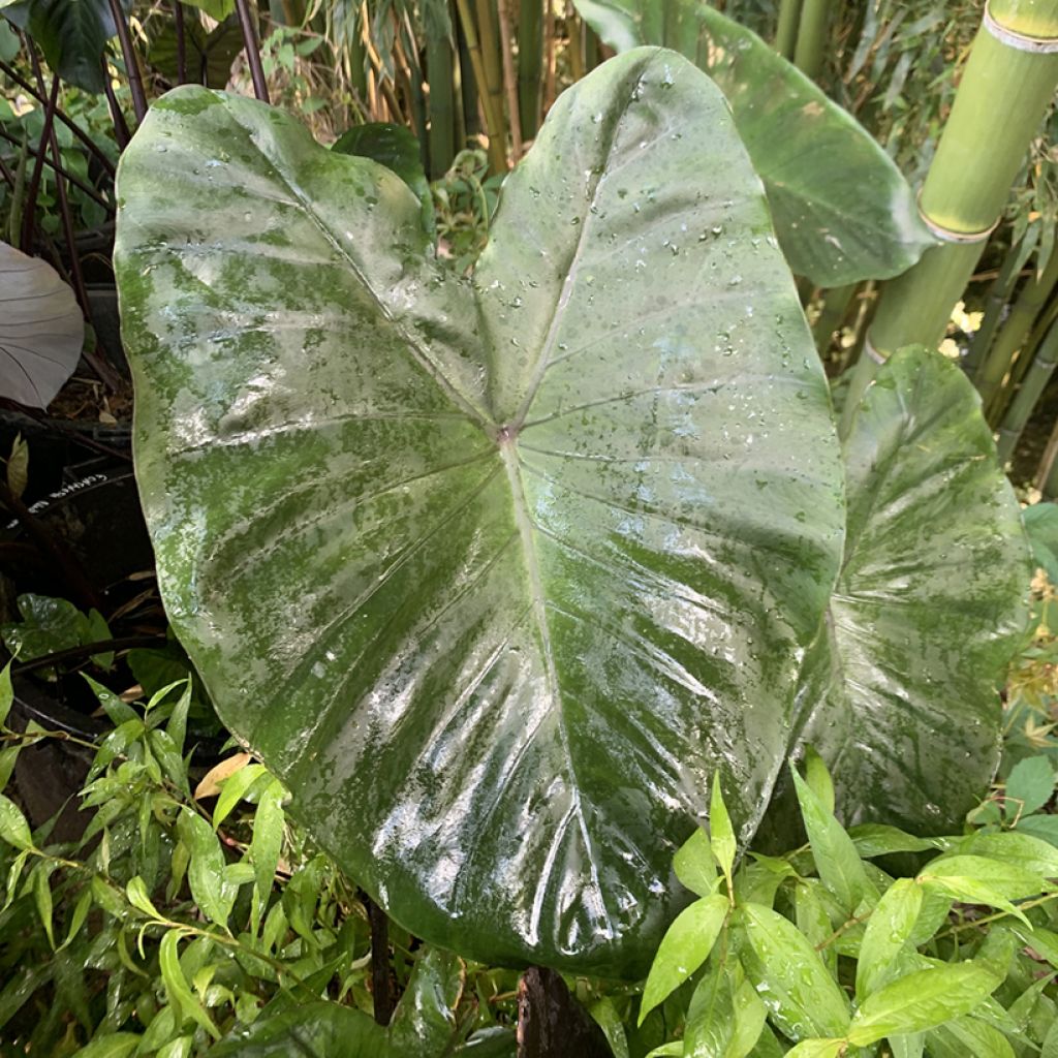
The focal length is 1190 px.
(1) For this image, determine the depth of the small green leaf seen at column 922, row 1001. Measure in metres. Format: JSON
Solution: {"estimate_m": 0.577}
(2) Is the breadth of the large elephant ear leaf seen at column 485, row 499 smaller than 0.3 meters? Format: JSON
Solution: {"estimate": false}
(3) Checking: how far is the large elephant ear leaf seen at column 485, row 499 from my camera right now (metres)? Format: JSON
Solution: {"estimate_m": 0.790}
(4) Judging by the image, how wide do you think the small green leaf seen at column 922, row 1001 is (metres)? Format: JSON
Solution: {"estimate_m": 0.028}
(5) Need depth of the bamboo node seen at column 953, row 231 from the camera. Measure in metres. Format: JSON
Solution: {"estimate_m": 0.982}
